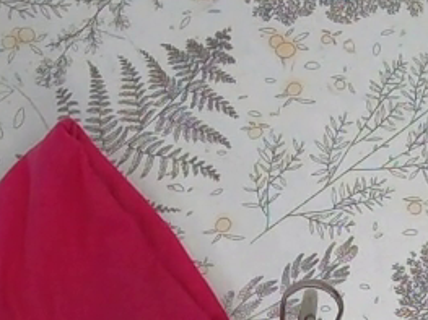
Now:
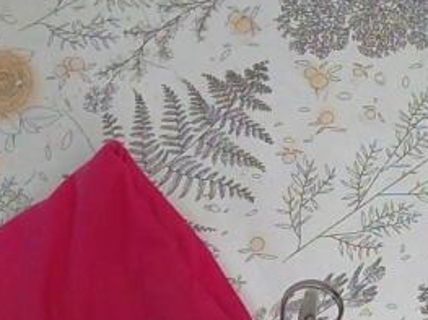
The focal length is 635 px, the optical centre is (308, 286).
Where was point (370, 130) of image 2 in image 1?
[339, 102]
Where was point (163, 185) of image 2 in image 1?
[123, 165]
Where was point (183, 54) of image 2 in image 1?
[140, 22]
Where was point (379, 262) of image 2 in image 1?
[352, 241]
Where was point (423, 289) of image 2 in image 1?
[397, 268]
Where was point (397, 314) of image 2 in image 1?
[371, 294]
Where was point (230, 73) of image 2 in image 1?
[191, 43]
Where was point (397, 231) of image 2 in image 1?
[370, 208]
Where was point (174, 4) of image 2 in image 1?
out of view
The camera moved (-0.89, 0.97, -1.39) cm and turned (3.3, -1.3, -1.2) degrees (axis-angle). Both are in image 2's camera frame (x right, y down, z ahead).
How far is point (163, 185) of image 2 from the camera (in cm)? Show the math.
Match in image 1: (123, 165)
Lens distortion: small
Without the rotation = (123, 165) rotated by (-3.3, 1.3, 1.2) degrees = (142, 200)
Disparity in x = 142 - 163 = -21 px
Pixels from centre = 142 - 308 = -166 px
Depth = (focal length * move right - pixels from centre * move ahead) / disparity = (635 * (-0.89) - (-166) * (-1.39)) / (-21) = (-565.15 - 230.74) / (-21) = -795.89 / (-21) = 37.9 cm
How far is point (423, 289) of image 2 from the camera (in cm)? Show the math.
Match in image 1: (397, 268)
Lens distortion: small
Without the rotation = (397, 268) rotated by (-3.3, 1.3, 1.2) degrees = (412, 307)
Disparity in y = 307 - 289 = 18 px
Pixels from centre = 307 - 286 = 21 px
Depth = (focal length * move down - pixels from centre * move ahead) / disparity = (635 * 0.97 - 21 * (-1.39)) / 18 = (615.95 - (-29.19)) / 18 = 645.14 / 18 = 35.8 cm
